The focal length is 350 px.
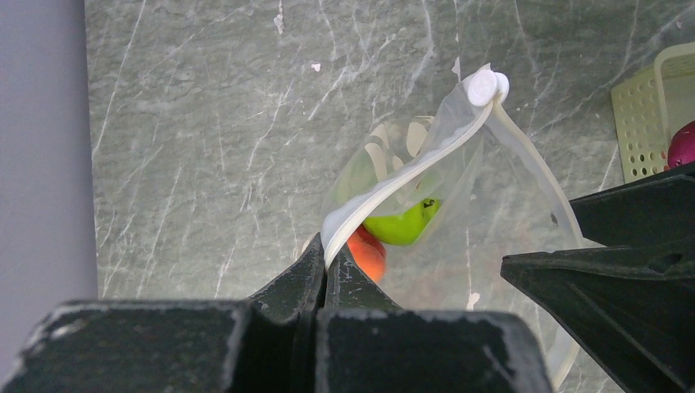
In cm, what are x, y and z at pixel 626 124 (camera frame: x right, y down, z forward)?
(32.1, -8.5, 40.1)

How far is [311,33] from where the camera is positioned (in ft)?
1.51

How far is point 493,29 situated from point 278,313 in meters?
0.48

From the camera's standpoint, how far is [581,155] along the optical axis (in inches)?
16.88

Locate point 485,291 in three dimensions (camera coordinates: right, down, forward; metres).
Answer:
(0.174, 0.116, 0.440)

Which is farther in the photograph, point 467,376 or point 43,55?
point 43,55

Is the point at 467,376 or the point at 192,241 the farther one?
the point at 192,241

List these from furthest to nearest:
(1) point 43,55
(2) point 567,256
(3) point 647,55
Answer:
1. (1) point 43,55
2. (3) point 647,55
3. (2) point 567,256

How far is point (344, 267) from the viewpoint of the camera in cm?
10.4

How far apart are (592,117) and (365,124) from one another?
0.28 metres

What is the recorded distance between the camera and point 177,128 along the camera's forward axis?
477 mm

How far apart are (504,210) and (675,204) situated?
0.29m

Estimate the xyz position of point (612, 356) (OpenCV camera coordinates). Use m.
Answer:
(0.105, 0.063, 0.139)

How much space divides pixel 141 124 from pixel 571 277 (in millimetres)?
521

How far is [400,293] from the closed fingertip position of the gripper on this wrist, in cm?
32.6

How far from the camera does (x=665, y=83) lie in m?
0.42

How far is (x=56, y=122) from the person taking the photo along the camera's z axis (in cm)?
46.6

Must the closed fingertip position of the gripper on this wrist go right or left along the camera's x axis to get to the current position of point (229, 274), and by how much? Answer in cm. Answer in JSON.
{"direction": "left", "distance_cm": 14.9}

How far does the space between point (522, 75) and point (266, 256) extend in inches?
15.63

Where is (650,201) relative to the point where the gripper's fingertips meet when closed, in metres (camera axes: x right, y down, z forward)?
(0.147, -0.016, 0.013)

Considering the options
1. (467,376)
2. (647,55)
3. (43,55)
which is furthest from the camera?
(43,55)

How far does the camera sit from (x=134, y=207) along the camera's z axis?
483 mm

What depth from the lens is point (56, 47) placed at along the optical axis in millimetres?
473

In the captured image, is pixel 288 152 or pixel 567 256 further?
pixel 288 152

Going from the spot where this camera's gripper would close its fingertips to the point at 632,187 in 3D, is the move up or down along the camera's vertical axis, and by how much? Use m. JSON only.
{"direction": "up", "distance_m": 0.023}

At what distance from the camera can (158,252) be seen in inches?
18.91

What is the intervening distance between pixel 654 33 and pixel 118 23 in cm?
69.0
